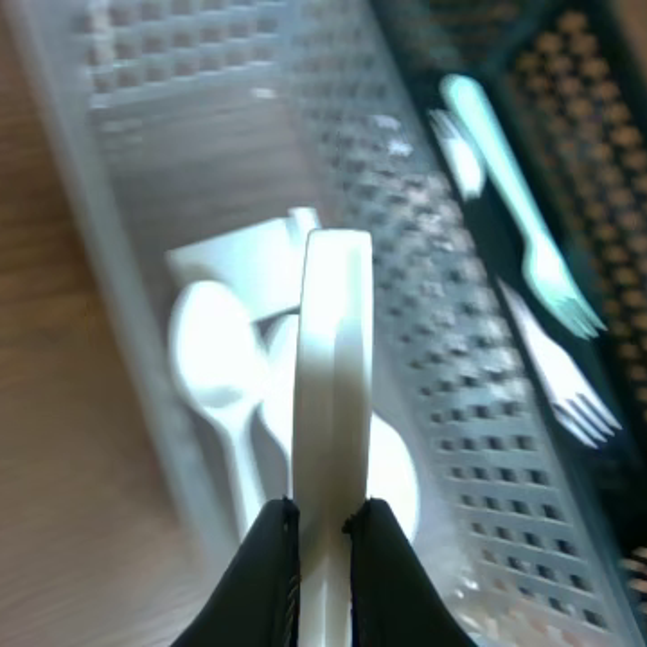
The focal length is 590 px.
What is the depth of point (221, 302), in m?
0.274
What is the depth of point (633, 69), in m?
0.260
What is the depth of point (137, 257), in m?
0.274
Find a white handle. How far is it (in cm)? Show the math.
Position in the image: (464, 96)
Endpoints: (452, 76), (548, 239)
Apparent span = √((548 - 452)² + (239 - 76)²) = 189 px
Physical span ≈ 10.2 cm
Distance = focal length × physical span / apparent span = 590 × 10.2 / 189 = 31.8 cm
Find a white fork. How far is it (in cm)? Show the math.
Position in the image: (543, 266)
Endpoints: (449, 77), (583, 337)
Apparent span = √((583 - 449)² + (337 - 77)²) = 292 px
Physical span ≈ 15.7 cm
Distance = focal length × physical span / apparent span = 590 × 15.7 / 292 = 31.7 cm
